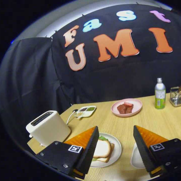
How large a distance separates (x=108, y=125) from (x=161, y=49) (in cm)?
77.9

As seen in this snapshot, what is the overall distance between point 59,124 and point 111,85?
0.60 metres

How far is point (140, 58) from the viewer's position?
0.54 m

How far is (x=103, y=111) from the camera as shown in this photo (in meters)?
0.58

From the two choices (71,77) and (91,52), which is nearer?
(91,52)

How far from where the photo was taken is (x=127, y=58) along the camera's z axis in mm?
597

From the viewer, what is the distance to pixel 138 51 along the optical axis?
1.723 ft

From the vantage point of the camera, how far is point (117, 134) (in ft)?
1.01

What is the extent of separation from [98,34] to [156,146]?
3.125 feet

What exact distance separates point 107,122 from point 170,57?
770 millimetres

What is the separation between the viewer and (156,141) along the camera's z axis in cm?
5.8

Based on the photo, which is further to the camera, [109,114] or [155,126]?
[109,114]

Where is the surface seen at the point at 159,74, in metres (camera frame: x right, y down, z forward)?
(0.541, -0.158, 0.490)

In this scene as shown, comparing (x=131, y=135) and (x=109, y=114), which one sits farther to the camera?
(x=109, y=114)

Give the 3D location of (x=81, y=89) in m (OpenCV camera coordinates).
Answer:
(-0.117, -0.013, 1.039)

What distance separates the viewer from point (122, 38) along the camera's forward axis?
0.55 meters

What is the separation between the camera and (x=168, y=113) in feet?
0.88
